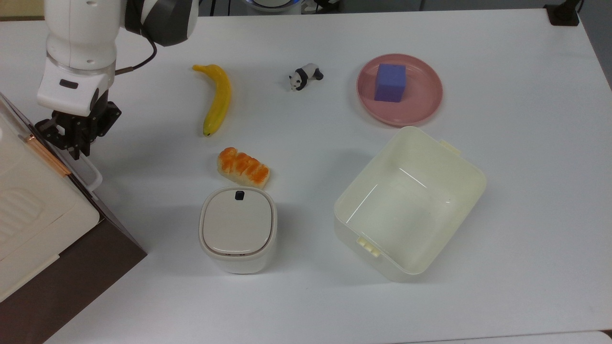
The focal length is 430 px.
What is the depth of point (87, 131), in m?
0.708
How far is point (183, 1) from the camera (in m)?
0.591
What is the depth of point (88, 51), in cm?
54.7
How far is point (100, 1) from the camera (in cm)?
50.1
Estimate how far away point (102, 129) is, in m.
0.725
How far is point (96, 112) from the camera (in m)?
0.645
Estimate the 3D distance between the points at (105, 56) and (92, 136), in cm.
19.9
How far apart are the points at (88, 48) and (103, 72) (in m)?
0.048
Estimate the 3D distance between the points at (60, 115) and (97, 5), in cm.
21.3
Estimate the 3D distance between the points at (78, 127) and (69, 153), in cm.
8.2
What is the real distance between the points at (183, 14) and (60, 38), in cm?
16.1
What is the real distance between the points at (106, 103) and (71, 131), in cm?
7.9
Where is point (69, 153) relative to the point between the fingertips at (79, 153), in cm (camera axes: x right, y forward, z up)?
-0.4, -2.4, 0.0
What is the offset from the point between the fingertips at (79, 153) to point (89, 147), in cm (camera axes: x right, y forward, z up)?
2.3, -1.1, 1.0
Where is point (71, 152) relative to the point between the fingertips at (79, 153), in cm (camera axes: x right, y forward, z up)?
0.0, -2.8, 0.0
